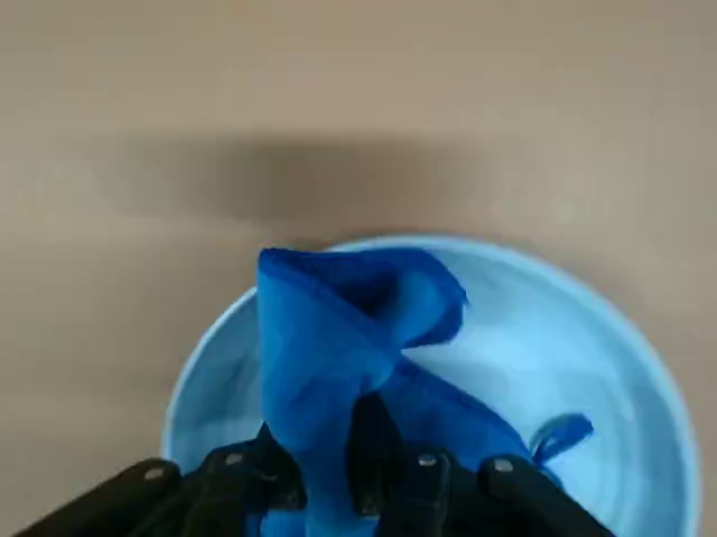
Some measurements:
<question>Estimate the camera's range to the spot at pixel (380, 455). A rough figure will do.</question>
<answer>About 11 cm.</answer>
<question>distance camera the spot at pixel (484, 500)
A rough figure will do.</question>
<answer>About 9 cm.</answer>
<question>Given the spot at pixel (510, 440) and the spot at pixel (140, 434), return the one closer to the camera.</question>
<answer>The spot at pixel (510, 440).</answer>
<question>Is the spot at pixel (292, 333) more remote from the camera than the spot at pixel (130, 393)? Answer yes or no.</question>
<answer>No.</answer>
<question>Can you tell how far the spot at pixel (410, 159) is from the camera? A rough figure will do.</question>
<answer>About 16 cm.</answer>
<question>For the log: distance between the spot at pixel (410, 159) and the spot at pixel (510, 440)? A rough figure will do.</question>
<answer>About 11 cm.</answer>
